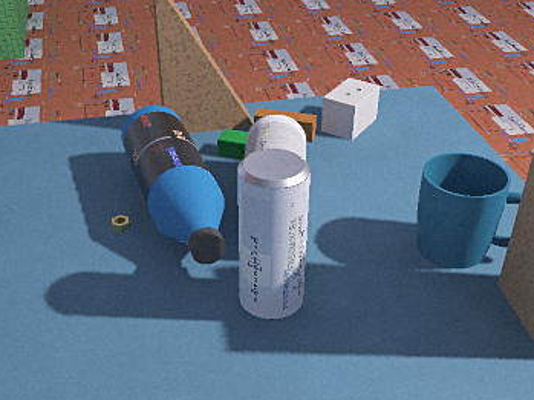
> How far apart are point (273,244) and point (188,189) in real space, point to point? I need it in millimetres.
128 millimeters
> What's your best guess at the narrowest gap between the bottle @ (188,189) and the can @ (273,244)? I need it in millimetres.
24 millimeters
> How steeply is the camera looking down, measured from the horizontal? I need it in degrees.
33°
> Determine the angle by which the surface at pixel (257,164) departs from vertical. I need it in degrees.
90°
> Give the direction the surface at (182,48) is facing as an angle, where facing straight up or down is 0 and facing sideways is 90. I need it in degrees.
90°
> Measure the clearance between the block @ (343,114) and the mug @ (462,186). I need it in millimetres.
180 millimeters
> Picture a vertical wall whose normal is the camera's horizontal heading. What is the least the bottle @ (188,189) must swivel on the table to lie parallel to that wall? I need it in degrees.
70°
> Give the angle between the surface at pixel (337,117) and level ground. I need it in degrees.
90°
